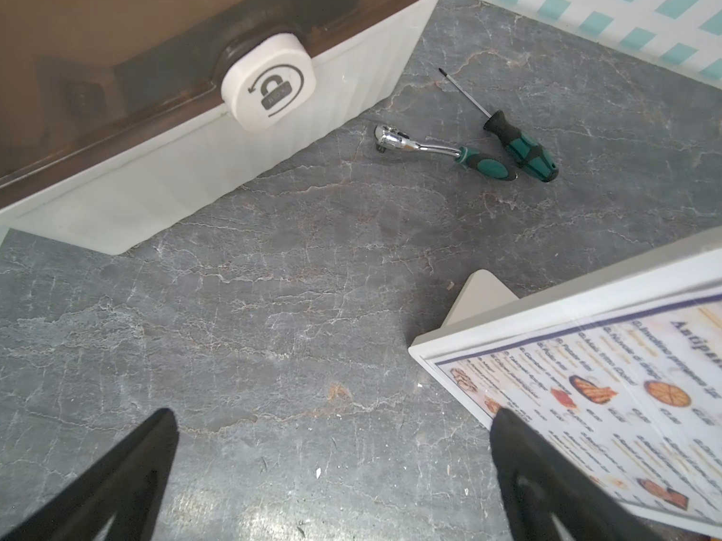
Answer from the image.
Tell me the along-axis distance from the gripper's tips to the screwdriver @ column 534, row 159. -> Around 26.5cm to go.
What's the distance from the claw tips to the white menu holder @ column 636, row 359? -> About 14.4cm from the white menu holder @ column 636, row 359.
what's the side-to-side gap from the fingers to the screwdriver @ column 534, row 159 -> Should be 20.7cm to the right.
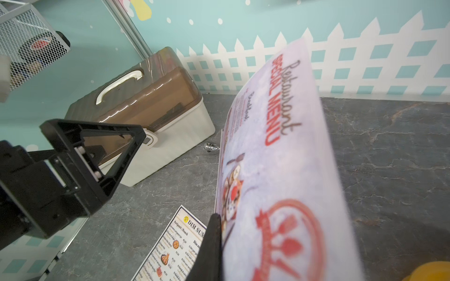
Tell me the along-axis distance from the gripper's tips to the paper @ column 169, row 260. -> Around 12.6cm to go.
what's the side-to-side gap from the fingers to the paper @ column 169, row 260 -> Should be 11.2cm to the left.
